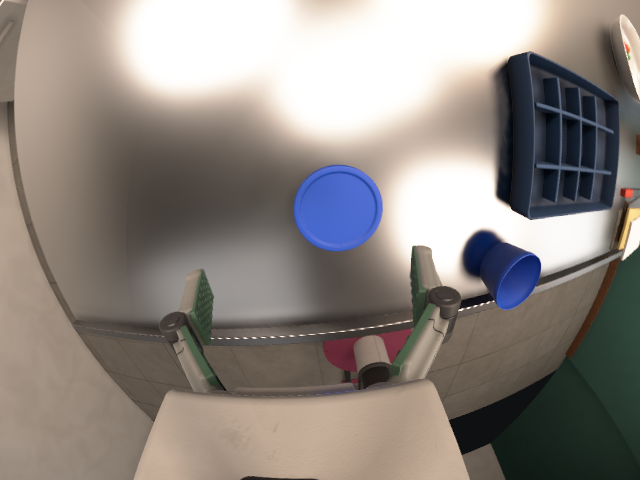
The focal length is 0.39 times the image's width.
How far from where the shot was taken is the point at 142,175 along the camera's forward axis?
202mm

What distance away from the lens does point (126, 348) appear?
5.216 ft

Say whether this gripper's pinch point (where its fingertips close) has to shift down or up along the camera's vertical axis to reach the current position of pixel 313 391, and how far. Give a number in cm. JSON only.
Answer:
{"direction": "down", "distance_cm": 1.9}

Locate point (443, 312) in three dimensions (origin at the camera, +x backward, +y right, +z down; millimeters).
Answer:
(-95, 54, 32)

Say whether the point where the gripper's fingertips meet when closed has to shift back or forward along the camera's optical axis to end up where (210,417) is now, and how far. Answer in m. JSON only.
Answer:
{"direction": "back", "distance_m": 0.110}

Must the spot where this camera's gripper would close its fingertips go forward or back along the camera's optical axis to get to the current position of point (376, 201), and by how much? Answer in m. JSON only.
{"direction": "forward", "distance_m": 0.057}

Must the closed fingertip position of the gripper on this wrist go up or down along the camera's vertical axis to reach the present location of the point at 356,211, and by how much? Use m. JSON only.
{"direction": "up", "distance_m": 0.048}

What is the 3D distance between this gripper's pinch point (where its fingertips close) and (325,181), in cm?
8.9

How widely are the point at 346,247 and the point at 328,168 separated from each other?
75 millimetres

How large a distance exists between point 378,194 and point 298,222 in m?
0.075

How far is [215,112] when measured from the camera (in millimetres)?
185

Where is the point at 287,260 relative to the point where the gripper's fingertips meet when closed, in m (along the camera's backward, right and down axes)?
(-0.088, -0.024, -0.002)

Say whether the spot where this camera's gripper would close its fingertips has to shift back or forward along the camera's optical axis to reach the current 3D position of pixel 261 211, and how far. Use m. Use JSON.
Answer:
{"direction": "forward", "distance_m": 0.067}

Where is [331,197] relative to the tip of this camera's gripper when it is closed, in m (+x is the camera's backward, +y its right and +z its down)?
(-0.056, 0.018, -0.059)

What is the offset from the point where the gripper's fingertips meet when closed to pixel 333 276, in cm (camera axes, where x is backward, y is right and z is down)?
(-9.7, 2.2, 1.6)

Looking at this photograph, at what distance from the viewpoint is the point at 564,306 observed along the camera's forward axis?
160.1 cm

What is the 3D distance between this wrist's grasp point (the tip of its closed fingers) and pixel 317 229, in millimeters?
75

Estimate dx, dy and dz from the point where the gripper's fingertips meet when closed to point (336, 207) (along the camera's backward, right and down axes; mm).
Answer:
(-60, 23, -51)

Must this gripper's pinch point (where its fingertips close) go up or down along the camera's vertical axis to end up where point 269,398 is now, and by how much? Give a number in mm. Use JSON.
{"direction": "down", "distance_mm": 18}

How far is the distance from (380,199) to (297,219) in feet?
0.249
